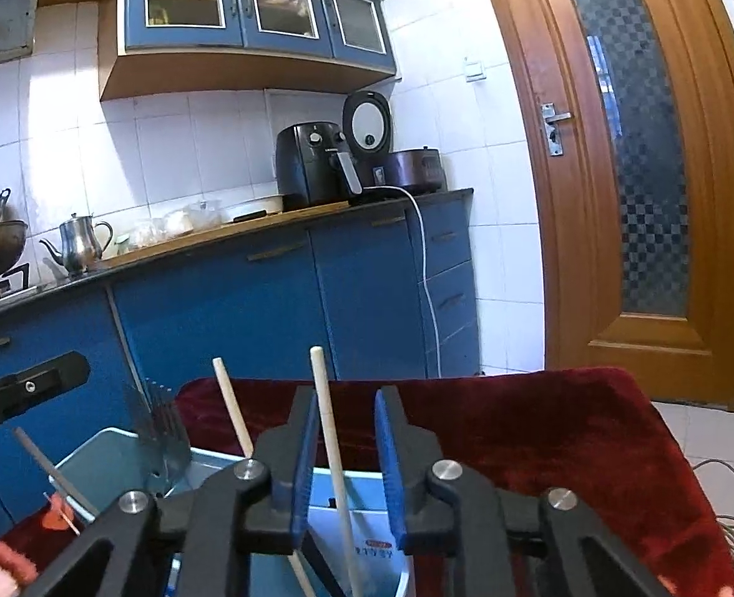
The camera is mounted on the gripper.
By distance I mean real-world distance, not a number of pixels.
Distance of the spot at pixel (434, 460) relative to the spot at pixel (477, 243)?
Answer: Looks like 144.2cm.
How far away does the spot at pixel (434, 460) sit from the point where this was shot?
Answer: Looks like 8.6cm.
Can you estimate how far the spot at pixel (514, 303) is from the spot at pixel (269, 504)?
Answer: Somewhere around 147.0cm.
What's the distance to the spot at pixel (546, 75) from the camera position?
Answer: I'd say 101.8cm.
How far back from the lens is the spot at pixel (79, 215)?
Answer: Around 86.6cm.
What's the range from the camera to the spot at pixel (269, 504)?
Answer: Approximately 6.9cm.
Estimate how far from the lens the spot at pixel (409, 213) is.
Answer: I'd estimate 115.0cm.
